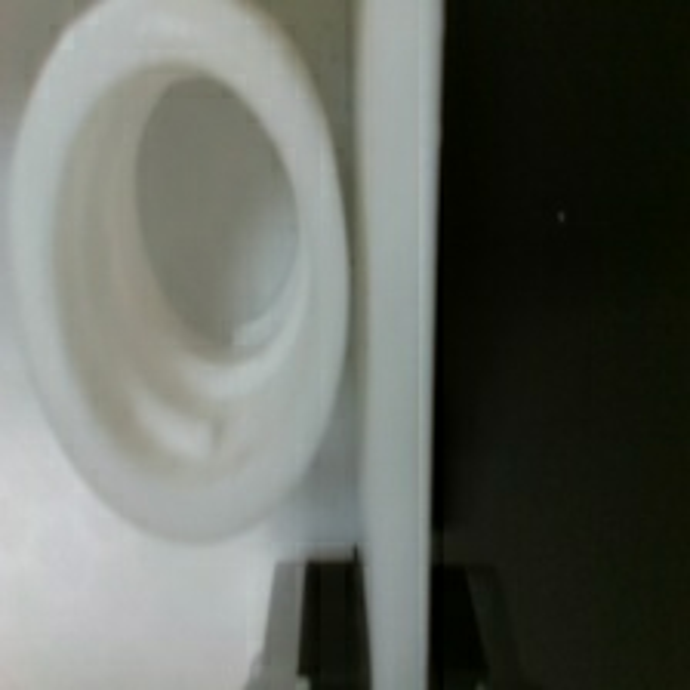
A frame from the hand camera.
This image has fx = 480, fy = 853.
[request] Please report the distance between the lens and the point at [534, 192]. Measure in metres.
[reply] About 0.088 metres.
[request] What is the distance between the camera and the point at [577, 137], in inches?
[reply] 3.4 inches from the camera.
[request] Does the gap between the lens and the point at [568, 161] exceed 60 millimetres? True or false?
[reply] True.
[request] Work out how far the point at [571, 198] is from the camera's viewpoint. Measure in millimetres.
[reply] The depth is 89 millimetres.
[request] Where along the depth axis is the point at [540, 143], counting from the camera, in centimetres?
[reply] Estimated at 8.7 centimetres.
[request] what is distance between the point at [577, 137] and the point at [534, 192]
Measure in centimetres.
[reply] About 0.9 centimetres apart.
